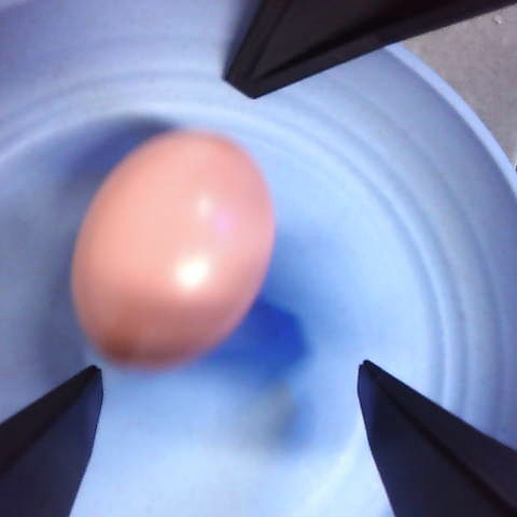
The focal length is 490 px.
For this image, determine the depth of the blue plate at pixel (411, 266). around 7 inches
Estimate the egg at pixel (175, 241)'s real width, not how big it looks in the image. around 2 inches
